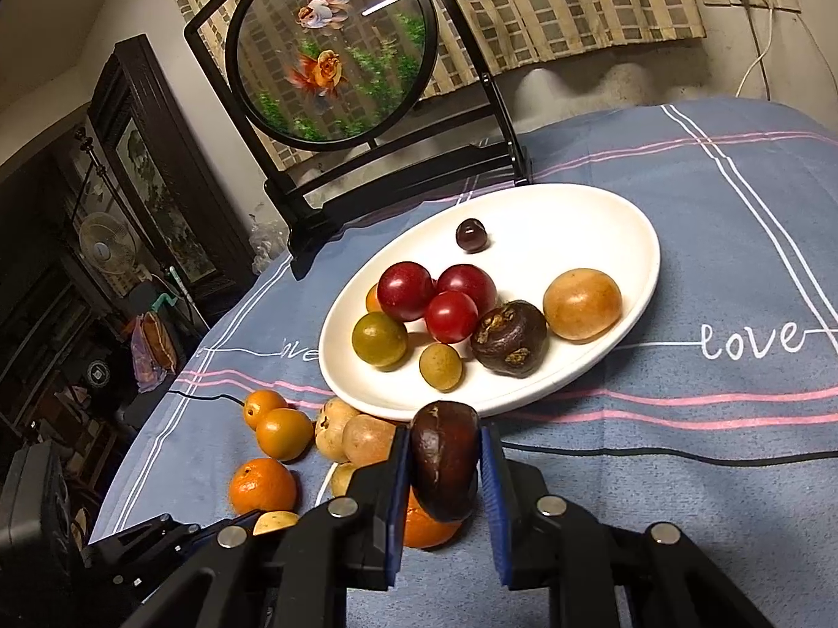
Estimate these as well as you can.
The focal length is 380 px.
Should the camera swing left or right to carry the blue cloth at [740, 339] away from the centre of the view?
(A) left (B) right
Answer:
A
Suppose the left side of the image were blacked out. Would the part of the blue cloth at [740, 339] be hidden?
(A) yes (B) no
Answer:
B
